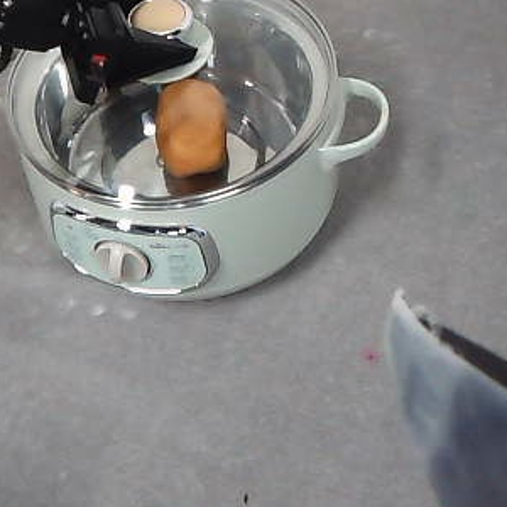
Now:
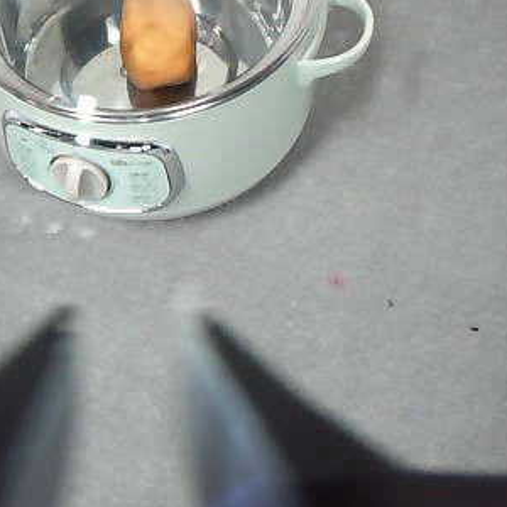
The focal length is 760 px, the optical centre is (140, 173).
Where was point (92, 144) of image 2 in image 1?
[132, 229]
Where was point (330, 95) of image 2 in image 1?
[355, 177]
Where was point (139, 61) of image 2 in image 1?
[174, 151]
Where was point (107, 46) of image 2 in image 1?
[144, 138]
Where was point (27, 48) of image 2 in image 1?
[71, 143]
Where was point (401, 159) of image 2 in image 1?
[427, 236]
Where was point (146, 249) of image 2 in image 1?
[186, 328]
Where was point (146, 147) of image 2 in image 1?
[182, 231]
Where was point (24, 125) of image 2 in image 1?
[69, 214]
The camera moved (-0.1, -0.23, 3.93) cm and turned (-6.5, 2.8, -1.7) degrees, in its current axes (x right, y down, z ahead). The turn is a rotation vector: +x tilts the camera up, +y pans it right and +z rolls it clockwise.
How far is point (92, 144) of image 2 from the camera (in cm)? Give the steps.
Same point in image 1: (132, 229)
Lens distortion: small
With the camera's turn undone = (132, 229) rotated by (6.5, -2.8, 1.7) degrees = (94, 142)
Disparity in x = 94 - 92 = 2 px, too small to triangulate
Estimated depth ≈ 45.4 cm
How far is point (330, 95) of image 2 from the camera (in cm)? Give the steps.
Same point in image 1: (355, 177)
Lens distortion: small
With the camera's turn undone = (355, 177) rotated by (6.5, -2.8, 1.7) degrees = (317, 97)
Disparity in x = 317 - 330 = -13 px
Pixels from centre = 317 - 140 = 177 px
Depth = (focal length × move right - pixels from centre × move ahead) / disparity = (760 × (-0.1) - 177 × 3.93) / (-13) = (-76 - 695.61) / (-13) = -771.61 / (-13) = 59.4 cm
